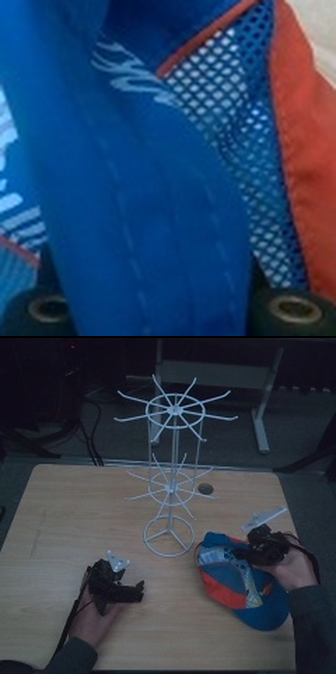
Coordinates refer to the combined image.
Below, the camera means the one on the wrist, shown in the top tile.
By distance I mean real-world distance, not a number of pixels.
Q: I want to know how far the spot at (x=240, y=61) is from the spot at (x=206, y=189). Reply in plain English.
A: The real-world distance between the spot at (x=240, y=61) and the spot at (x=206, y=189) is approximately 4.1cm.
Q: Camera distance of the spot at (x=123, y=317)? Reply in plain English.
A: Measured from the camera, the spot at (x=123, y=317) is 6.8cm away.
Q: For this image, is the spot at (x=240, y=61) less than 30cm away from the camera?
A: yes
